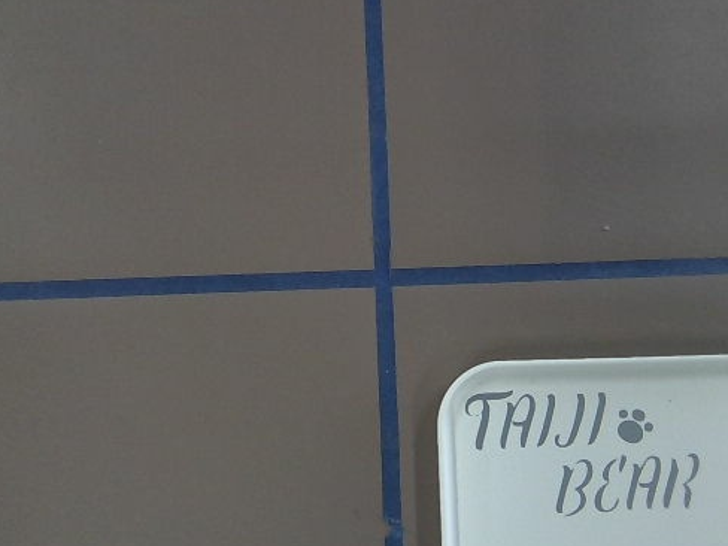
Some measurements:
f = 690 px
**I need the actual distance from point (x=279, y=493) to point (x=327, y=24), not the on-screen one. Measure in centimetres.**
26.6 centimetres.

**Checking: how far is point (x=97, y=482) from my camera right now (centimetres)?**
36.9 centimetres.

**Quick one: depth of point (x=279, y=493) (centimetres)?**
37.4 centimetres.

